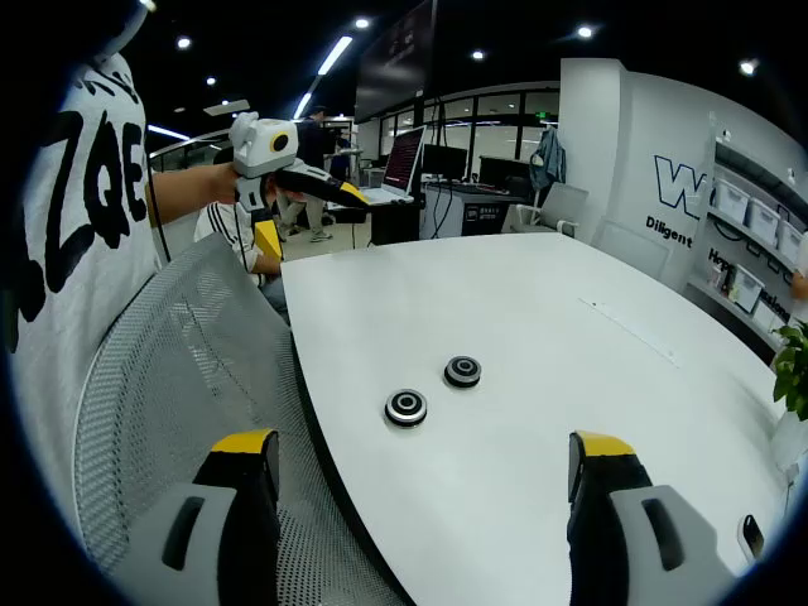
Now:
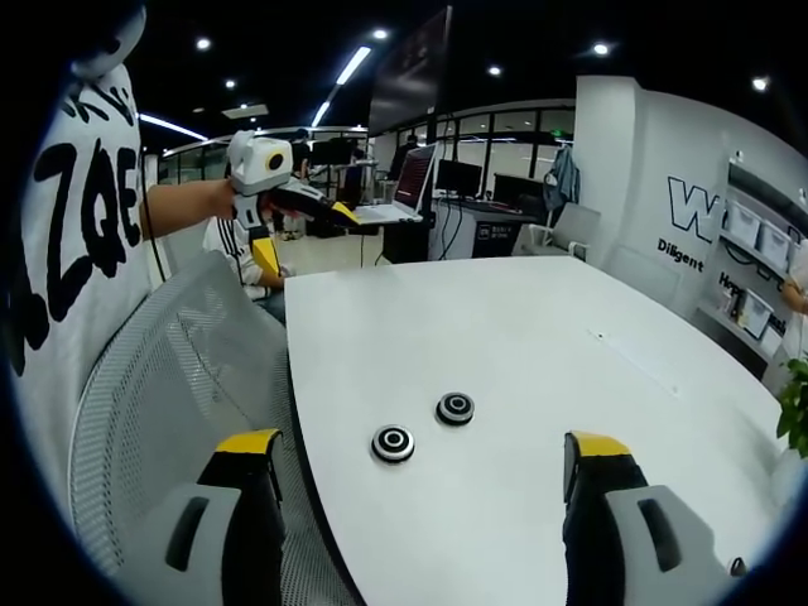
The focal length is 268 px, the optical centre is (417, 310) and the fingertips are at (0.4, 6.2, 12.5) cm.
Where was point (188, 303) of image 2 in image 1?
[194, 283]
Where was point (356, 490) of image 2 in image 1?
[372, 455]
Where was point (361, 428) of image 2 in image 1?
[373, 393]
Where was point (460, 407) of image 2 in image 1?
[467, 369]
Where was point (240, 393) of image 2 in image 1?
[245, 374]
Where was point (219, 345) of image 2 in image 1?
[225, 323]
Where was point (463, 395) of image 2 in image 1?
[470, 359]
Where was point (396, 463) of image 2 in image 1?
[410, 426]
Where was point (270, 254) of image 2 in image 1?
[273, 236]
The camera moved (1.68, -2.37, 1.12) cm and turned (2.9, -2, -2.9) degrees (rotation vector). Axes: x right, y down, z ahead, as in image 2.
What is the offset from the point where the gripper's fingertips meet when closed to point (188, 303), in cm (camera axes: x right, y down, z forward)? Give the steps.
Same point in image 1: (194, 283)
Lens distortion: too large to triangulate
Depth ≈ 20.7 cm
Right of the camera ≈ -24.2 cm
Down from the camera ≈ -0.8 cm
From the fingertips = (right, down, depth) − fingertips = (-24.2, -0.8, 20.7) − (0.4, 6.2, 12.5) = (-24.6, -7.0, 8.2) cm
Would the fingertips close on that exact spot? no
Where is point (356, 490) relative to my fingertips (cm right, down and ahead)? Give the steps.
Same point in image 1: (372, 455)
Lens distortion: too large to triangulate
Depth ≈ 20.8 cm
Right of the camera ≈ -5.7 cm
Down from the camera ≈ 17.0 cm
From the fingertips = (right, down, depth) − fingertips = (-5.7, 17.0, 20.8) − (0.4, 6.2, 12.5) = (-6.1, 10.8, 8.3) cm
Would the fingertips close on that exact spot? no
